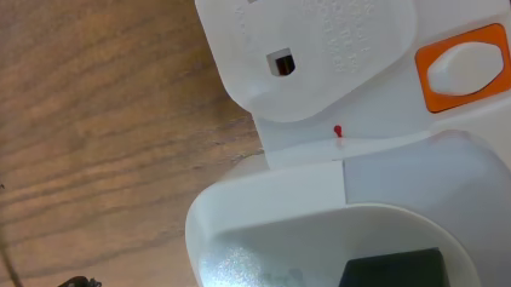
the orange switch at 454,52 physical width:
2 centimetres
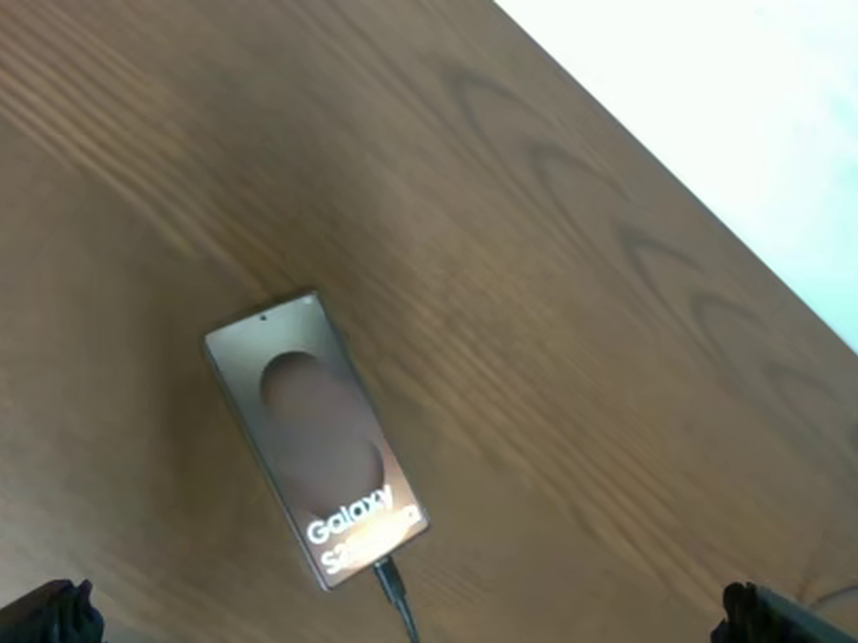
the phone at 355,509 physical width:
7 centimetres
